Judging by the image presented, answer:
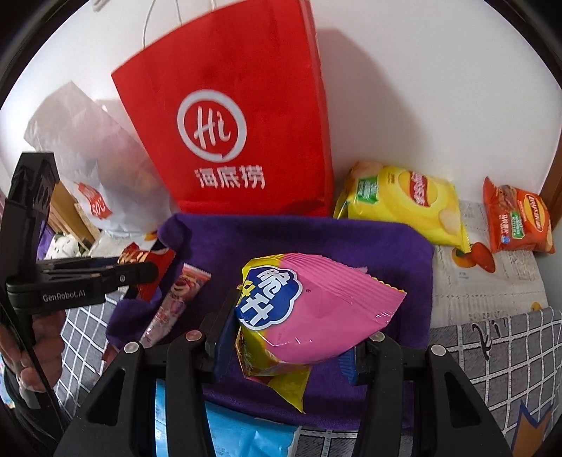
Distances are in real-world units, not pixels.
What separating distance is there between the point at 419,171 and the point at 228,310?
32.7 cm

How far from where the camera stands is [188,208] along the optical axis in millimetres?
300

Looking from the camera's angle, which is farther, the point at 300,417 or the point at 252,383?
the point at 252,383

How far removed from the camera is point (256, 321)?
0.084m

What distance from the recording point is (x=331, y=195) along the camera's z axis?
0.255 m

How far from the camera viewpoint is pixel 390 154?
27.4 centimetres

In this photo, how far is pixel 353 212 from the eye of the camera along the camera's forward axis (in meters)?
0.244

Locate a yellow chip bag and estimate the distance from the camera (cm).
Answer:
[403,207], 23.1 cm

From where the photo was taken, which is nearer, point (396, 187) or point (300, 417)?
point (300, 417)

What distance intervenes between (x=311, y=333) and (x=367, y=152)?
0.284 metres

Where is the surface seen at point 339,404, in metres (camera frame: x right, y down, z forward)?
(0.045, 0.136, 0.137)

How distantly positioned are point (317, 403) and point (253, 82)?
10.77 inches

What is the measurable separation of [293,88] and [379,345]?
0.178 m

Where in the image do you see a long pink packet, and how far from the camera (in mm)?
(175, 299), 214 mm

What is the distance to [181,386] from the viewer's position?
4.8cm

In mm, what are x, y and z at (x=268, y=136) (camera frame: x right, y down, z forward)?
(-16, -96, 186)

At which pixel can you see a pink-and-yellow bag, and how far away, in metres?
[309, 316], 0.081 metres

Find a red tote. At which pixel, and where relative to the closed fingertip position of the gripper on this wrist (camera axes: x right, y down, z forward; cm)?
(231,123), offset (-5.3, -14.8, 5.2)

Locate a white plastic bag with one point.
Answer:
(87,158)

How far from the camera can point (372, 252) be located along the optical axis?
22.8 cm

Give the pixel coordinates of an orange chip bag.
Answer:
(516, 221)

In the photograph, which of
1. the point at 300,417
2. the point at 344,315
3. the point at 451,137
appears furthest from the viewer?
the point at 451,137

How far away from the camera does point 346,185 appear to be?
10.64 inches
